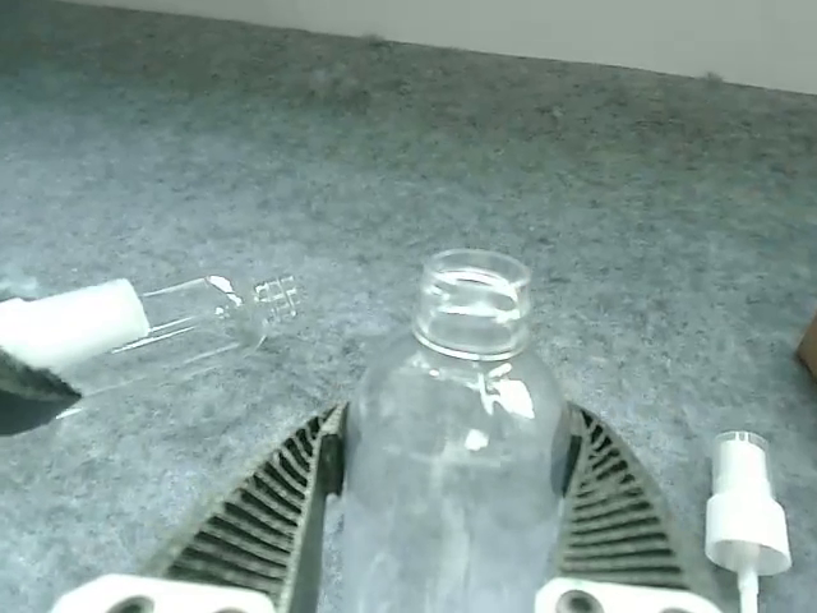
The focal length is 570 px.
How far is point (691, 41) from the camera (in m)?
0.369
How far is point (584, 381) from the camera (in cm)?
23.2
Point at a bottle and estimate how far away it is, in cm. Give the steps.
Pixel: (457, 422)
Endpoints: (346, 431), (568, 431)
Size in the image = 568 − 346 = 222 px
Physical size ≈ 4.4 cm
Distance = focal length × physical size ÷ size in the image = 570 × 4.4 ÷ 222 = 11.3 cm
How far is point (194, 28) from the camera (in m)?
0.486
